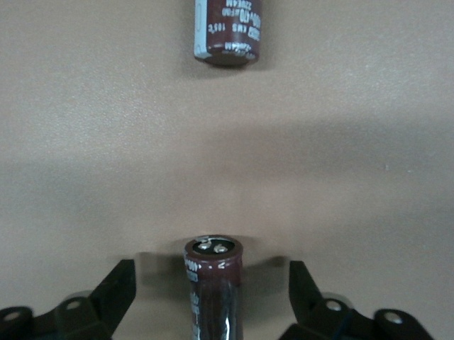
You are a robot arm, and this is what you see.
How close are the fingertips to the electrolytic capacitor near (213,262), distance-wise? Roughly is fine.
Roughly 0.05 m

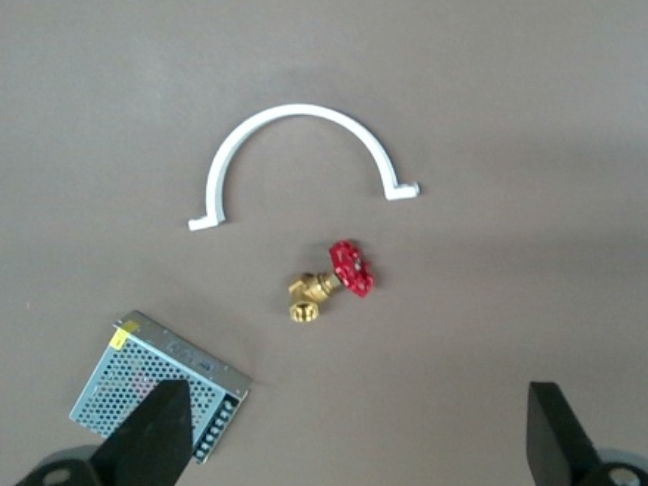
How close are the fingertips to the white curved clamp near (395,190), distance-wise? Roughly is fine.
Roughly 0.33 m

